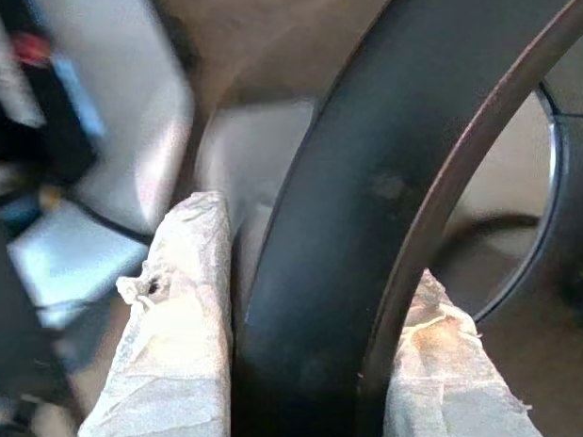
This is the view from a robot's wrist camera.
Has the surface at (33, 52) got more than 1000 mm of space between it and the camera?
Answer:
No.
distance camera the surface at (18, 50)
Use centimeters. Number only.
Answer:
58.3
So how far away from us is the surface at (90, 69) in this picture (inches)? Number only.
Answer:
23.2
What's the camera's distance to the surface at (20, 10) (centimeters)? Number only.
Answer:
58.1
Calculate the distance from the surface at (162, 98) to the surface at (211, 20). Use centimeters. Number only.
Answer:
27.0
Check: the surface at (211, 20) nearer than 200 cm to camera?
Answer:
Yes.
